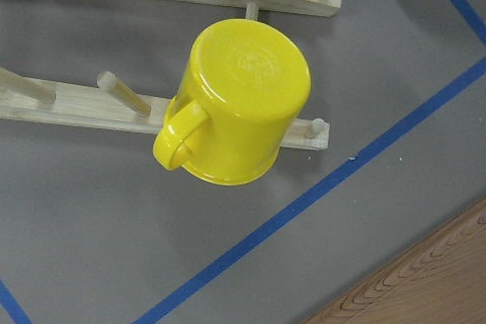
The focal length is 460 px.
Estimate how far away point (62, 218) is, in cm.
33.9
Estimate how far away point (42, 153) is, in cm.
34.1
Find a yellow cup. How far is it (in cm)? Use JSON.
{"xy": [246, 83], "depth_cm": 23.5}
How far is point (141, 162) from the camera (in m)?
0.34
